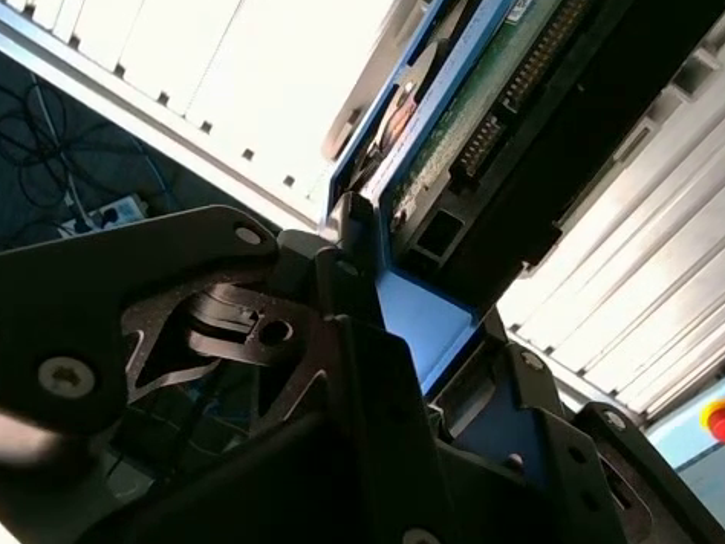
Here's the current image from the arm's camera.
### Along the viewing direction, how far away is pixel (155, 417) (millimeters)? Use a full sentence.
Looking through the camera, pixel (155, 417) is about 1716 millimeters away.

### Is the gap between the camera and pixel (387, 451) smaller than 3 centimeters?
nope

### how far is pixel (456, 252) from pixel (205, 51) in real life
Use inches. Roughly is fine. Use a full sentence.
Pixel (205, 51) and pixel (456, 252) sit about 16 inches from each other.

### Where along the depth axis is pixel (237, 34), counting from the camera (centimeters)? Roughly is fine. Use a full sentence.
Pixel (237, 34) sits 47 centimeters from the camera.

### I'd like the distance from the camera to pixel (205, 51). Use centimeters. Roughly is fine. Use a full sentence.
Pixel (205, 51) is at a depth of 47 centimeters.

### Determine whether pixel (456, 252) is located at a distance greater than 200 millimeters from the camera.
nope

